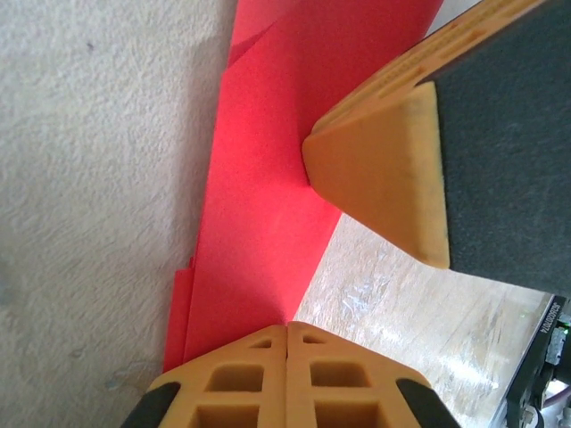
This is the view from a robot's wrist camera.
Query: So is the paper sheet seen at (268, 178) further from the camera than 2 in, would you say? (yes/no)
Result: yes
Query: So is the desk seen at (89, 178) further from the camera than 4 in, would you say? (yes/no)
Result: no
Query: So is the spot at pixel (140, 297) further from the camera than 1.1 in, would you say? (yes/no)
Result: yes
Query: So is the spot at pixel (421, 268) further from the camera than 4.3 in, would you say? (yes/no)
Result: yes
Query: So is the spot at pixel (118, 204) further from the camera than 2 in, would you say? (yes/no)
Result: yes
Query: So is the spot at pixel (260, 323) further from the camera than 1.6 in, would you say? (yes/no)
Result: yes
